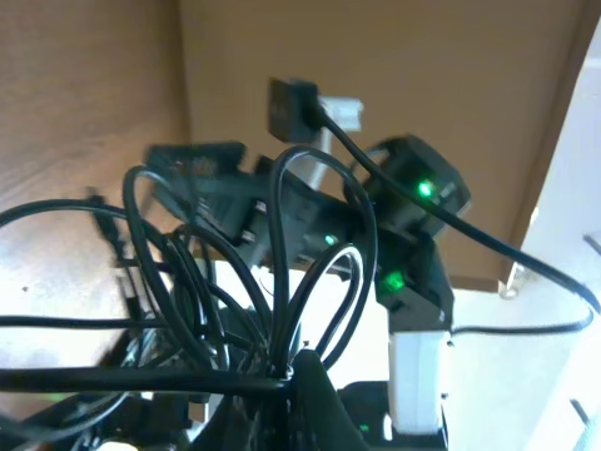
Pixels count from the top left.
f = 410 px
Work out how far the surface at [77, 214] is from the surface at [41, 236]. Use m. 0.070 m
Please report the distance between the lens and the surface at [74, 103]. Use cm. 49.4 cm
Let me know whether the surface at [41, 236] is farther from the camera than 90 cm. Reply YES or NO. NO
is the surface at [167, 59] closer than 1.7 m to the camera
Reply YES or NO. YES
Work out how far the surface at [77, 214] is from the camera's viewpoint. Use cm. 51.7 cm
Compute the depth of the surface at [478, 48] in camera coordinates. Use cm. 80.4 cm
